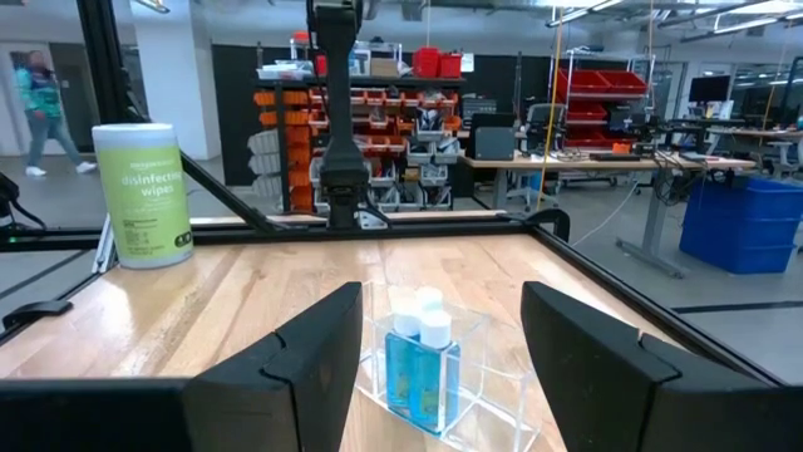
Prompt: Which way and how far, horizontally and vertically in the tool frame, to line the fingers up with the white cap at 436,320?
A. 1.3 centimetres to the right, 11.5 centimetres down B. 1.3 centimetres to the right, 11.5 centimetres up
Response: A

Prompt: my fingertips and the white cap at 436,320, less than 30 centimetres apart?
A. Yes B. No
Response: A

